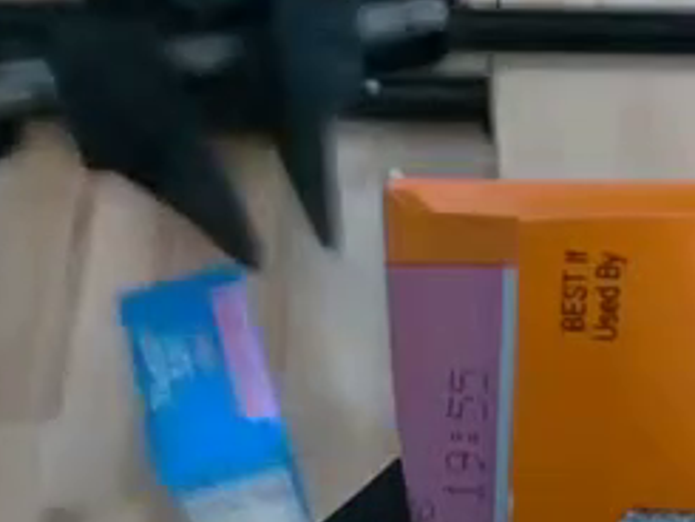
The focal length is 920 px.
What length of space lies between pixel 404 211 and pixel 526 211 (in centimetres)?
1.1

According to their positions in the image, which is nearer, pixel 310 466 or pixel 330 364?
pixel 310 466

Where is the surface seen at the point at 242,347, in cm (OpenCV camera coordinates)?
(-3.4, 3.0, 31.7)

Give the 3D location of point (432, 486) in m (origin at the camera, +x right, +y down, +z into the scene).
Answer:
(0.007, 0.020, 0.078)

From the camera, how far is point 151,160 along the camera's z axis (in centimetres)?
29.7

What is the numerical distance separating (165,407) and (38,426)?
158 mm

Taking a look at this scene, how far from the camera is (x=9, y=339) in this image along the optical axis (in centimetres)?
46.7

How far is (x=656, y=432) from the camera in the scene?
7.1 centimetres

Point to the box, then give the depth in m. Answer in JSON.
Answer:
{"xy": [611, 509], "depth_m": 0.072}

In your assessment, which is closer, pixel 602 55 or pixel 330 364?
pixel 330 364

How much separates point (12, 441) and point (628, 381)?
1.348 ft

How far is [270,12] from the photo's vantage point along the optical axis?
307mm

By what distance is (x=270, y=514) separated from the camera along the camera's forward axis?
34.3cm

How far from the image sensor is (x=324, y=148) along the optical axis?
288 millimetres

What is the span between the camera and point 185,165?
0.923ft

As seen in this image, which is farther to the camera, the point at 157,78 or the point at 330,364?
the point at 330,364

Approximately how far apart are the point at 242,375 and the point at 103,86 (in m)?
0.10

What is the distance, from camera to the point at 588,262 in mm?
70
